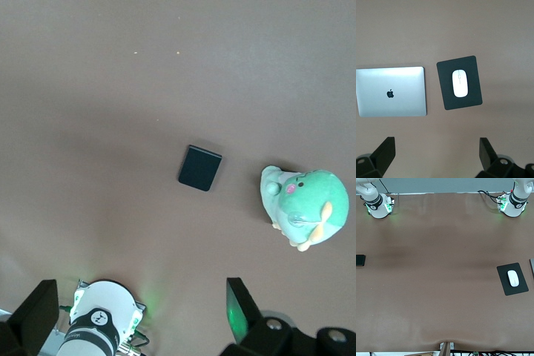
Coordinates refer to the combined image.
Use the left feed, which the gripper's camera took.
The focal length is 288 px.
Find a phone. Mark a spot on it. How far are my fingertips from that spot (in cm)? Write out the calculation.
Where the fingertips would meet: at (142, 283), depth ≈ 16.4 cm
Phone: at (201, 168), depth ≈ 60.5 cm
Ahead = object depth - fingertip depth = 60.5 - 16.4 = 44.1 cm
Right of the fingertips ≈ 9.5 cm
Down from the fingertips ≈ -8.2 cm
Total distance = sqrt(ahead^2 + right^2 + down^2) = sqrt(44.1^2 + 9.5^2 + (-8.2)^2) = 45.9 cm
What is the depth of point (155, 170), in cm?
63.1
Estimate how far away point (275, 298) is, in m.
0.684
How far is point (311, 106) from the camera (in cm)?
54.4
